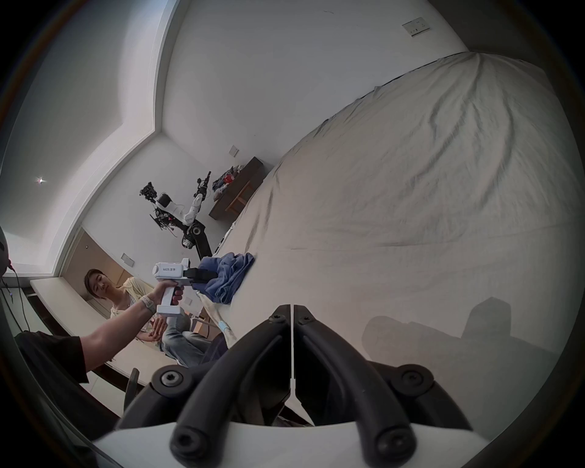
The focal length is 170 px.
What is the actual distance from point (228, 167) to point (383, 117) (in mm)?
2177

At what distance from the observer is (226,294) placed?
0.441 meters

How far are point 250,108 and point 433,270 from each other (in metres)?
1.768

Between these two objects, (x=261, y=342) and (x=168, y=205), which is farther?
(x=168, y=205)

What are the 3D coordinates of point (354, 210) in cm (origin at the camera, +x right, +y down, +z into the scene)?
(10.9, -4.2, 28.8)

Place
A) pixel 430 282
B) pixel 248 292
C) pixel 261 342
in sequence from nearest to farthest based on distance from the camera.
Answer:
pixel 261 342
pixel 430 282
pixel 248 292

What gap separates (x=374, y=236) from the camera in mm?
220

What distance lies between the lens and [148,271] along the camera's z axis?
1.649 metres

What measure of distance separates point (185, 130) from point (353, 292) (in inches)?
105.01

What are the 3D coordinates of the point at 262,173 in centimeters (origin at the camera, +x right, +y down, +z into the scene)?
(-35.5, -72.1, 196.1)

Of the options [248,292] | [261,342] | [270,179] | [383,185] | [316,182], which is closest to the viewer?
[261,342]

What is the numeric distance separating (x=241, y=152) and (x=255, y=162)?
0.793 feet

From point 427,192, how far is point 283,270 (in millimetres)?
286

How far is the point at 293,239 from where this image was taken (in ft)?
1.299

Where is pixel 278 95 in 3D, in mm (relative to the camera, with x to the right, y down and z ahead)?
(-115, -1139, 1123)

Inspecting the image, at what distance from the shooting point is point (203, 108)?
142.3 cm

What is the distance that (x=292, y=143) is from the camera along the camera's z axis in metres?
1.510

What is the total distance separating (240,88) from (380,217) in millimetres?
1681

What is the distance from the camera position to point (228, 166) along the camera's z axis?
2.155 m

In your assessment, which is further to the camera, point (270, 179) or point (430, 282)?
point (270, 179)

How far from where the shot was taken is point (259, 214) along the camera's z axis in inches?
30.97

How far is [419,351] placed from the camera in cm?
9.6

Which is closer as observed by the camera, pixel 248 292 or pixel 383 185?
pixel 383 185
